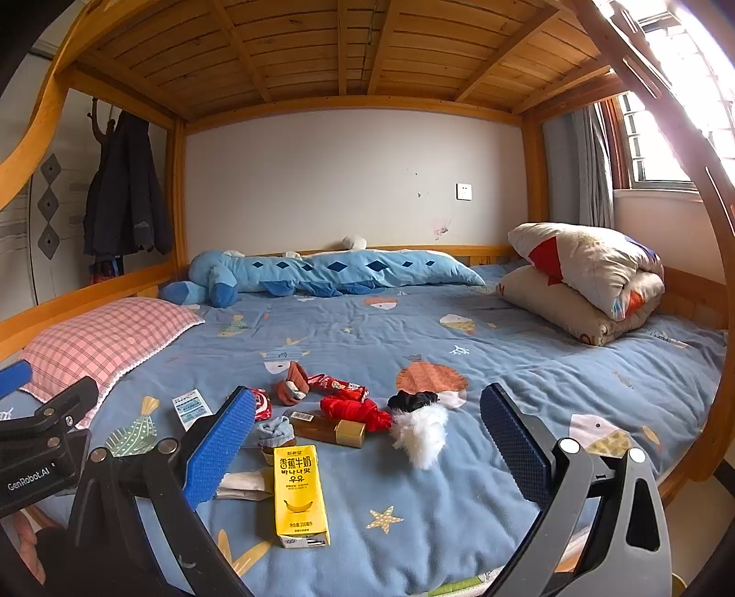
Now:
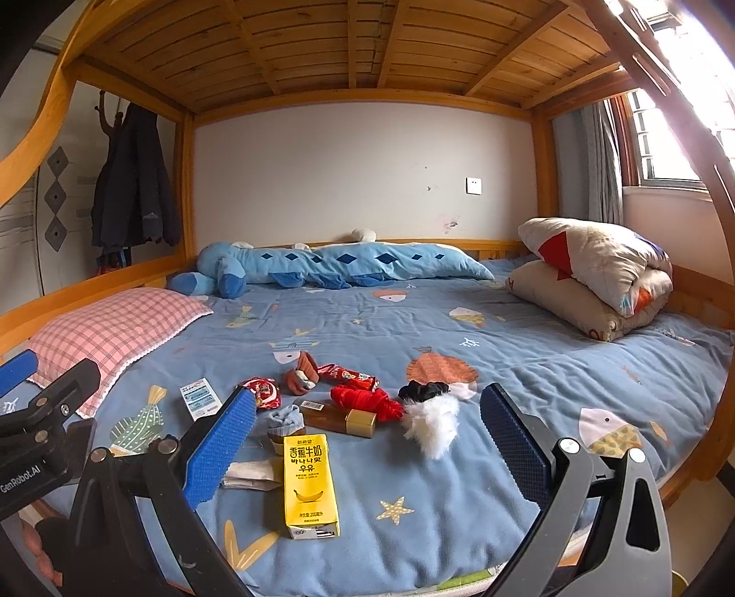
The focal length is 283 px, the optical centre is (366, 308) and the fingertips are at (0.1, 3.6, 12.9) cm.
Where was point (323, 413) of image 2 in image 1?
[313, 423]
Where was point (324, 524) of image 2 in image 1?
[314, 533]
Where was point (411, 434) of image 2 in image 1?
[400, 444]
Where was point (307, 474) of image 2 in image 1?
[297, 485]
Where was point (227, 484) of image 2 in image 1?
[220, 494]
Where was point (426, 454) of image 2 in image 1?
[414, 464]
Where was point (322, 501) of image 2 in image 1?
[312, 511]
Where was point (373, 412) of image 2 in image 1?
[362, 422]
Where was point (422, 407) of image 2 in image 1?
[411, 417]
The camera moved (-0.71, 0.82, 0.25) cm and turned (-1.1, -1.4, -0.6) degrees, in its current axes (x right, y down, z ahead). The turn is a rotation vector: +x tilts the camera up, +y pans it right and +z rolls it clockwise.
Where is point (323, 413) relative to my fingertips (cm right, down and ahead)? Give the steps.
In image 1: (313, 423)
Lens distortion: small
Corrected for the turn = (313, 423) rotated by (1.1, 1.4, 0.6) degrees = (319, 416)
Parallax in x = 319 - 323 = -4 px, too small to triangulate
Estimated depth ≈ 36.7 cm
Right of the camera ≈ -6.0 cm
Down from the camera ≈ 14.4 cm
From the fingertips = (right, down, depth) - fingertips = (-6.0, 14.4, 36.7) - (0.1, 3.6, 12.9) = (-6.1, 10.8, 23.8) cm
Between the fingers? no
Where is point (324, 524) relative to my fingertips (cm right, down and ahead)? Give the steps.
In image 1: (314, 533)
Lens distortion: too large to triangulate
Estimated depth ≈ 19.5 cm
Right of the camera ≈ -3.8 cm
Down from the camera ≈ 19.2 cm
From the fingertips = (right, down, depth) - fingertips = (-3.8, 19.2, 19.5) - (0.1, 3.6, 12.9) = (-3.9, 15.6, 6.6) cm
Between the fingers? no
